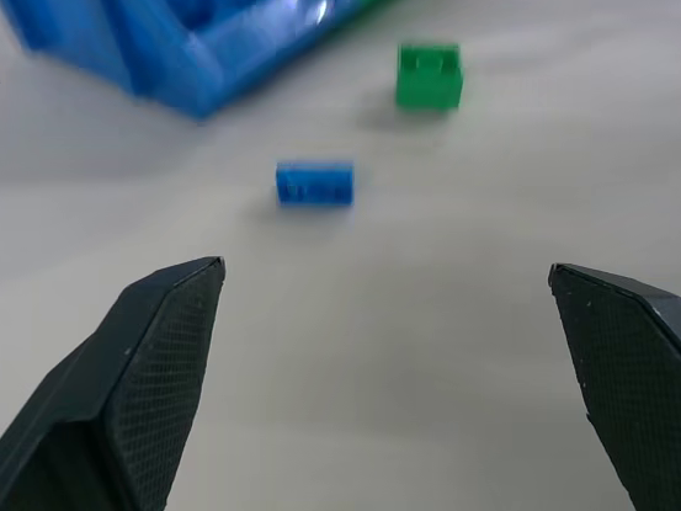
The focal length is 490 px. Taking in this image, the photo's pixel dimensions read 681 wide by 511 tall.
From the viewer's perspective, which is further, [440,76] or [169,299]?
[440,76]

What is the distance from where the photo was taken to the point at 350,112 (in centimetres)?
25.5

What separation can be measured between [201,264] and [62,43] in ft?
0.894

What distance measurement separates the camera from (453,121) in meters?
0.246

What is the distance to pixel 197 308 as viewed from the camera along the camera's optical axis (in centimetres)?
8.6

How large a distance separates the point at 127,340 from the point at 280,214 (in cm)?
14.3

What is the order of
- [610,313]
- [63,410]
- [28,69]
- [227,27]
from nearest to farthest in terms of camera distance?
1. [63,410]
2. [610,313]
3. [227,27]
4. [28,69]

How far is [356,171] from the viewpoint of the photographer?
223mm

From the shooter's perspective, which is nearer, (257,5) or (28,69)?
(257,5)

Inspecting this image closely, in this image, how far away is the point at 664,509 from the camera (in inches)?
2.55

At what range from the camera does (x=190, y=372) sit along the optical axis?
81 millimetres

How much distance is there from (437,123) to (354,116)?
0.142ft

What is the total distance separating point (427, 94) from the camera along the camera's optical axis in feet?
0.799

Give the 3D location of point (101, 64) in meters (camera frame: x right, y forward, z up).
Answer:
(-0.136, 0.276, 0.109)

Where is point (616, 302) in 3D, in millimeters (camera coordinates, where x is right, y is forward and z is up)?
(45, 78, -8)

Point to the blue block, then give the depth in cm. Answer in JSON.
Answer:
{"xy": [313, 184], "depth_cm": 20.1}

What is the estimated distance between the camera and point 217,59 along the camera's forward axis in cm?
22.0
